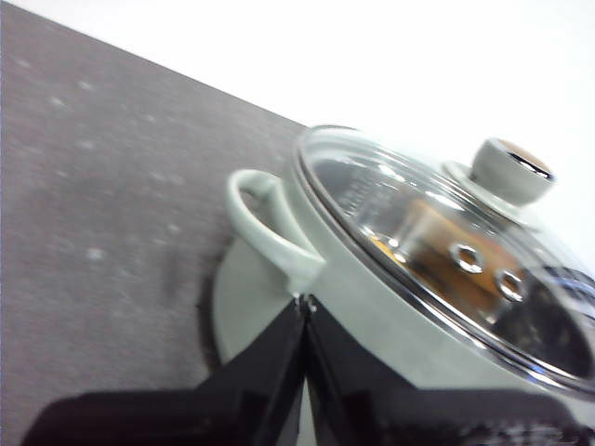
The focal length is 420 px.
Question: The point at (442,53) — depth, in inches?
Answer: 30.5 inches

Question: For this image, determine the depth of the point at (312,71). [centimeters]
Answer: 74.5 centimeters

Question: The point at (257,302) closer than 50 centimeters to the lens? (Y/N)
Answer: Y

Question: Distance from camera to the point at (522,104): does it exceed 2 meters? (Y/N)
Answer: N

